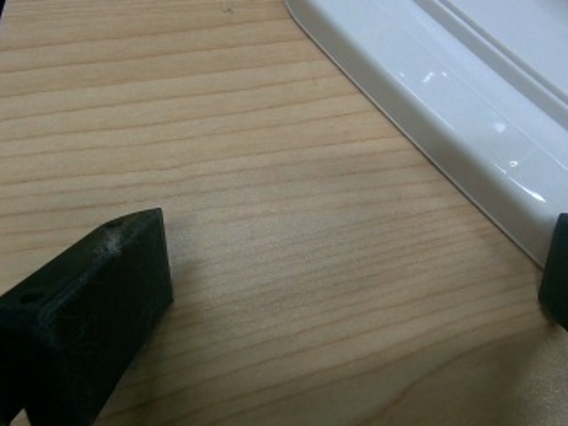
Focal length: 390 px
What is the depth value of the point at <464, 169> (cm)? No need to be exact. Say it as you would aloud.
Ten centimetres
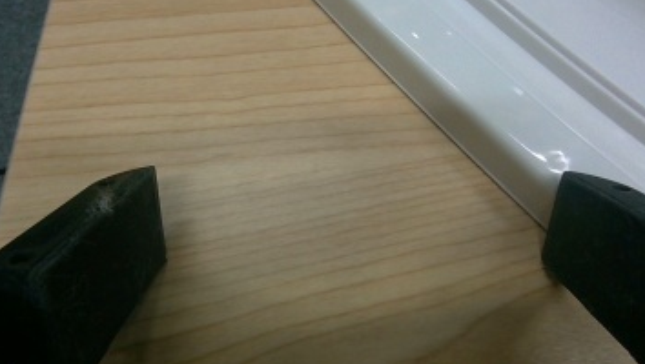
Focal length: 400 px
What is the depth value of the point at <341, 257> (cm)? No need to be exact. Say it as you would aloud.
Ten centimetres
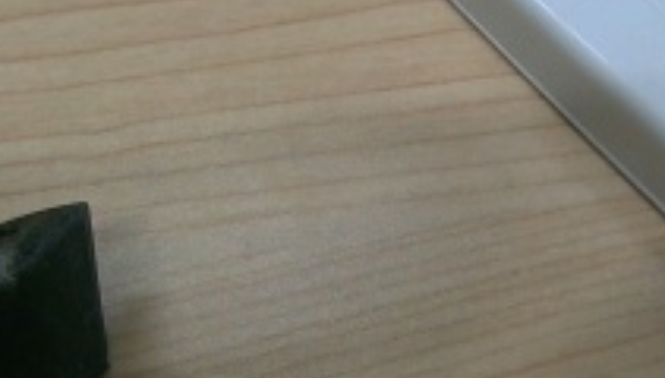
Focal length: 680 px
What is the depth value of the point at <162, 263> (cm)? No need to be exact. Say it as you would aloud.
Ten centimetres
